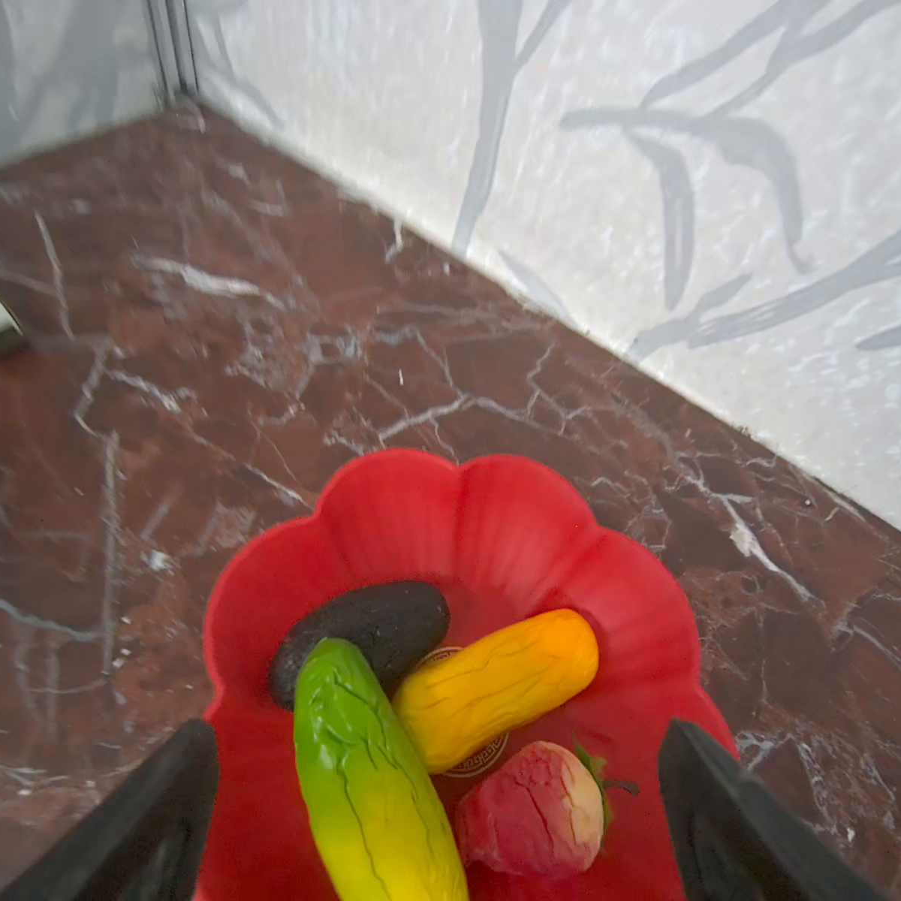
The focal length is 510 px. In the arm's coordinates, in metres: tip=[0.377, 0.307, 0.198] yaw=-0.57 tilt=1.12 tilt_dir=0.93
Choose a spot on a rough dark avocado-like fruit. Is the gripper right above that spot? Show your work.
Rough dark avocado-like fruit: pixel (394, 617)
Where the gripper would land: (378, 805)
Offset right in the image ≈ 0.004 m
Offset up in the image ≈ 0.073 m
Image right, in the arm's axes = (cos(yaw), sin(yaw)) = (cos(-0.57), sin(-0.57)) = (0.842, -0.540)
Image up, in the arm's axes = (-sin(yaw), cos(yaw)) = (0.540, 0.842)
Move = offset right × image right + offset up × image up = 0.004 × (0.842, -0.540) + 0.073 × (0.540, 0.842) = (0.043, 0.059) m
Target = tip + move = (0.377, 0.307) + (0.043, 0.059) = (0.420, 0.366) m
Distance to move = √(0.043² + 0.059²) = 0.073 m
Lined up (within 0.02 m)? 0.073 ≥ 0.02, so no
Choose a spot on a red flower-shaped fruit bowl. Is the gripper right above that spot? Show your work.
Red flower-shaped fruit bowl: pixel (489, 527)
Where the gripper would land: (378, 805)
Offset right in the image ≈ 0.062 m
Offset up in the image ≈ 0.136 m
Image right, in the arm's axes = (cos(yaw), sin(yaw)) = (cos(-0.57), sin(-0.57)) = (0.842, -0.540)
Image up, in the arm's axes = (-sin(yaw), cos(yaw)) = (0.540, 0.842)
Move = offset right × image right + offset up × image up = 0.062 × (0.842, -0.540) + 0.136 × (0.540, 0.842) = (0.126, 0.081) m
Target = tip + move = (0.377, 0.307) + (0.126, 0.081) = (0.503, 0.388) m
Distance to move = √(0.126² + 0.081²) = 0.150 m
Lined up (within 0.02 m)? 0.150 ≥ 0.02, so no
